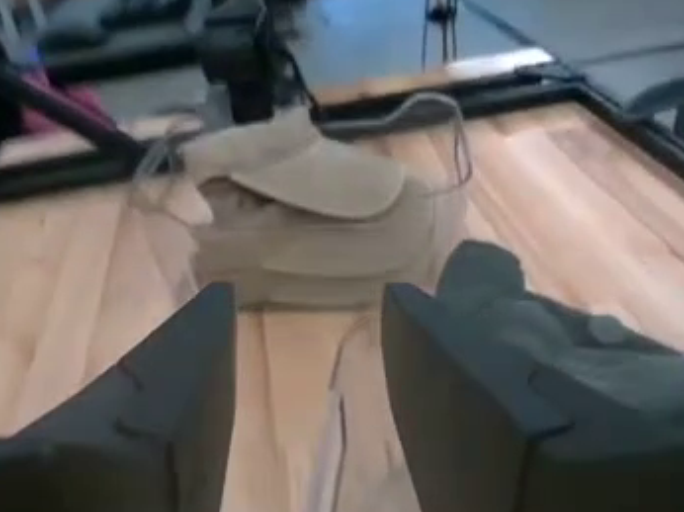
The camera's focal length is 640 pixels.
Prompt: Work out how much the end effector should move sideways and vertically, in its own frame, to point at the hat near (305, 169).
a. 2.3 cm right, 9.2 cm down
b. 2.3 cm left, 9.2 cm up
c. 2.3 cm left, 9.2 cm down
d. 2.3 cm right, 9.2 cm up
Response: a. 2.3 cm right, 9.2 cm down

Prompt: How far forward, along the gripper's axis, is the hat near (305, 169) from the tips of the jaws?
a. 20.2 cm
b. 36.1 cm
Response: b. 36.1 cm

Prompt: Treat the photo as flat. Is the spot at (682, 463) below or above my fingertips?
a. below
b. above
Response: a. below

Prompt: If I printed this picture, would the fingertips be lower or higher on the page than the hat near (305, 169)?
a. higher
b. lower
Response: b. lower

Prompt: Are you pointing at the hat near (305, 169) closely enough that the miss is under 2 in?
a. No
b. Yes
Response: a. No

